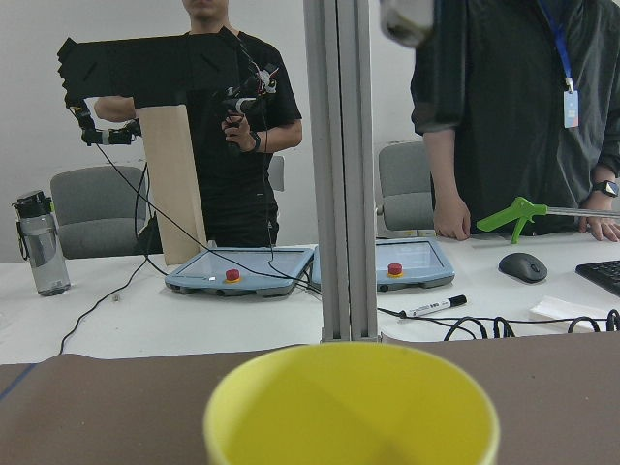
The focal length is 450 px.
**Question:** I want to know how far the metal post at [339, 165] is from the camera. Give it in meters. Return JSON.
**Answer:** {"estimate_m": 0.460}

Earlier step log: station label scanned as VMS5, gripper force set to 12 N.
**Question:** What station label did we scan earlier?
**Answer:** VMS5

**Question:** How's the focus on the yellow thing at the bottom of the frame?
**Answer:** Soft, a bit out of focus

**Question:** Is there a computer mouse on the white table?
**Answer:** Yes, a black mouse is on the right side of the table.

**Question:** Say the depth of pixel [254, 169]. Give it in meters. Return JSON.
**Answer:** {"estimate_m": 1.453}

**Question:** is the camera less than 3 m away from pixel [539, 165]
Return JSON.
**Answer:** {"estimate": true}

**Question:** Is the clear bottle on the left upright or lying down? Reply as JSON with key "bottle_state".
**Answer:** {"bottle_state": "upright"}

**Question:** I'd like the distance from the camera to pixel [46, 430]. Give it in meters. Return JSON.
**Answer:** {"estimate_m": 0.448}

